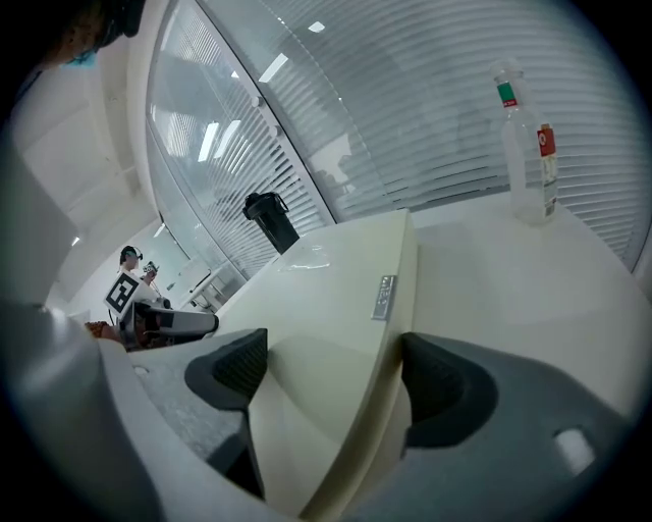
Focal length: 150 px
For pixel (205, 275) and pixel (436, 379), how much farther from the camera is the first?
The depth of pixel (205, 275) exceeds that of pixel (436, 379) by 137.8 centimetres.
What's the distance from my viewpoint to pixel (350, 304)?
Pixel (350, 304) lies at roughly 9.2 centimetres from the camera.
From this vantage point, how far off is pixel (339, 212)?
The z-distance from the camera to pixel (339, 212) is 42.5 centimetres.
is pixel (318, 374) behind pixel (215, 155) depth-wise
No.
Report the depth value at pixel (268, 375).
The camera is separated from pixel (268, 375) by 7.4 centimetres.
How far would I have to move to get from pixel (339, 212) to pixel (436, 379) in a straight line?
The straight-line distance between pixel (339, 212) and pixel (436, 379) is 41.8 centimetres.
